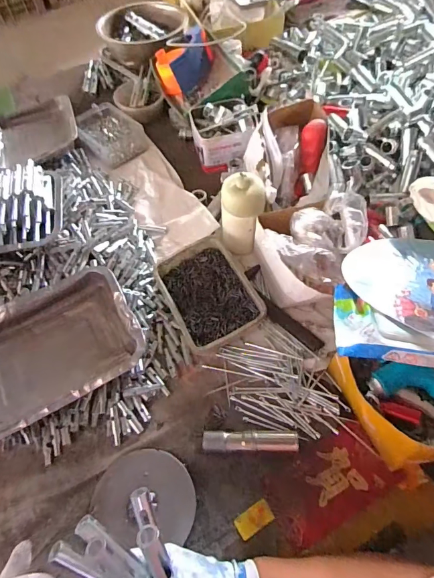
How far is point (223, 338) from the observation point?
0.551m

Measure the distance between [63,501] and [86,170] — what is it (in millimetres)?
615

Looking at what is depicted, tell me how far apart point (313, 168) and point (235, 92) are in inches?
11.59

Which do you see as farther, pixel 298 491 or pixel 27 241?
pixel 27 241

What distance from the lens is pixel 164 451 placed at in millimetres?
494

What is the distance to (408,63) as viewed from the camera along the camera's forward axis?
799 mm

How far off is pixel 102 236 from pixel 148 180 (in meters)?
0.181

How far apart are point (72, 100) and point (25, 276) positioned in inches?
20.26

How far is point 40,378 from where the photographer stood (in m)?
0.540

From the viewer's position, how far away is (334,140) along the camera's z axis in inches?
27.07

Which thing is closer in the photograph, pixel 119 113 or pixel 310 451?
pixel 310 451

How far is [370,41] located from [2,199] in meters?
0.833

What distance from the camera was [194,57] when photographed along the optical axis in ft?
2.675

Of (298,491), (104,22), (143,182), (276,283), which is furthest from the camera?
(104,22)

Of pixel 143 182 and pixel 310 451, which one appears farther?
pixel 143 182

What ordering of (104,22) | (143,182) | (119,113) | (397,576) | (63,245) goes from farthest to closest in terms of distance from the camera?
(104,22) > (119,113) > (143,182) > (63,245) > (397,576)

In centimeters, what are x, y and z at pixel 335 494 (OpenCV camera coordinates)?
(14.3, 25.0, 45.9)

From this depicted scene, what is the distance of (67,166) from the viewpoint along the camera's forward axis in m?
0.789

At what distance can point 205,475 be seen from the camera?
1.606ft

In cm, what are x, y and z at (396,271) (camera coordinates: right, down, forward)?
(25.6, -2.4, 53.9)

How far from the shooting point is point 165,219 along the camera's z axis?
0.707 m

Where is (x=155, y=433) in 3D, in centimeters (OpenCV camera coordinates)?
(-8.4, 19.7, 51.7)

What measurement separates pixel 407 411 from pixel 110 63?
1063 mm
